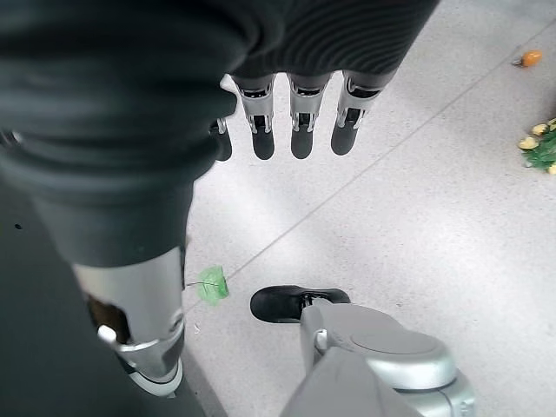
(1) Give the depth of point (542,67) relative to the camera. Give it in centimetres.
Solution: about 54.8cm
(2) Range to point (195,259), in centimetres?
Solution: about 59.0cm
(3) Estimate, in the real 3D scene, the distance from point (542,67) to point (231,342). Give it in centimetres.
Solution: about 84.6cm
